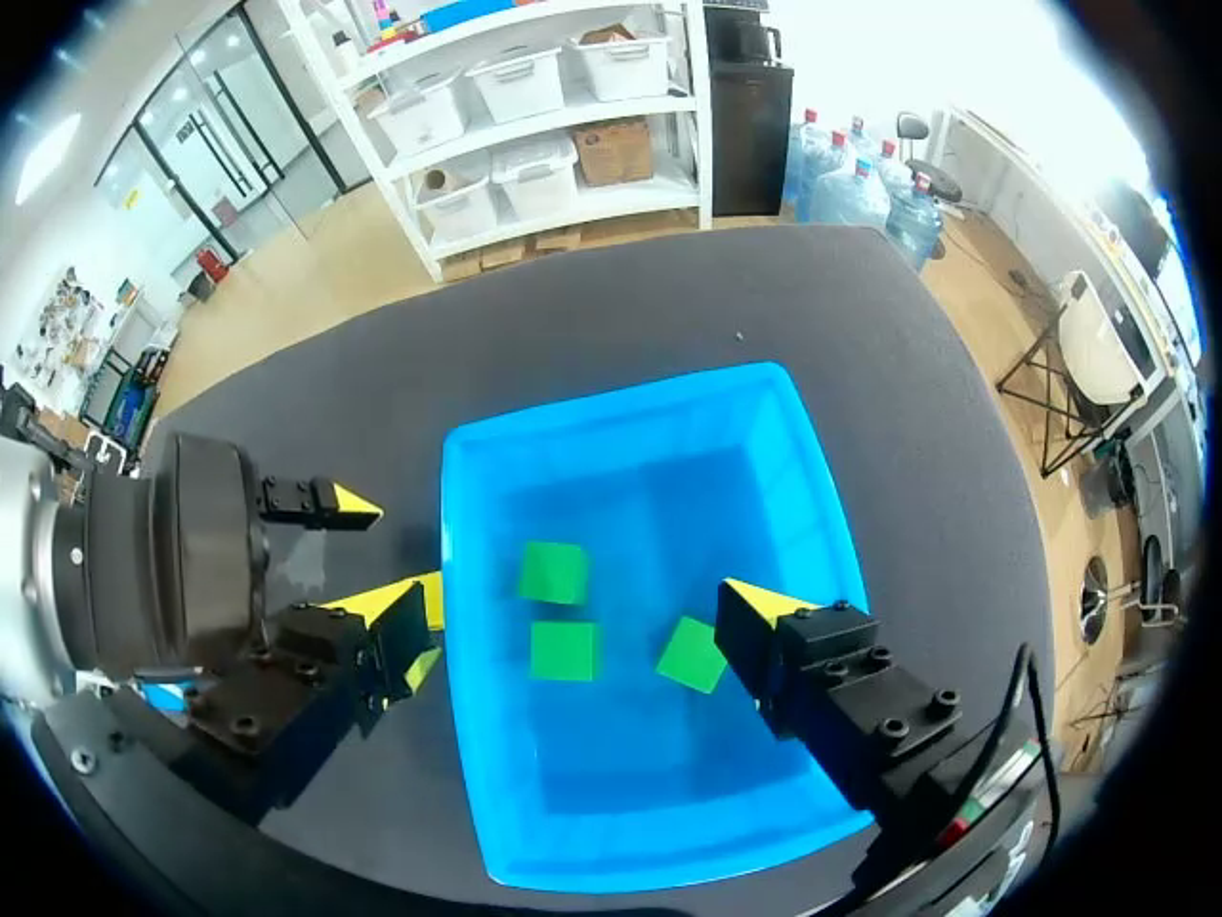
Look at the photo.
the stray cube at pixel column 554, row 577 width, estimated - 3 centimetres
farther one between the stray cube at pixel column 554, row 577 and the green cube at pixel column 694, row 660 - the stray cube
